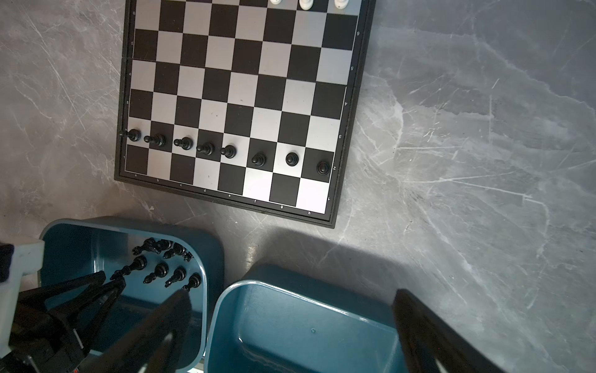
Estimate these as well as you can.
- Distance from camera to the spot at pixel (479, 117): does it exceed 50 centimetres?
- no
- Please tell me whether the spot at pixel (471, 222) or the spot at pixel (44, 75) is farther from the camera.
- the spot at pixel (44, 75)
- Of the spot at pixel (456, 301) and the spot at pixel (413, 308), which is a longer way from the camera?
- the spot at pixel (456, 301)
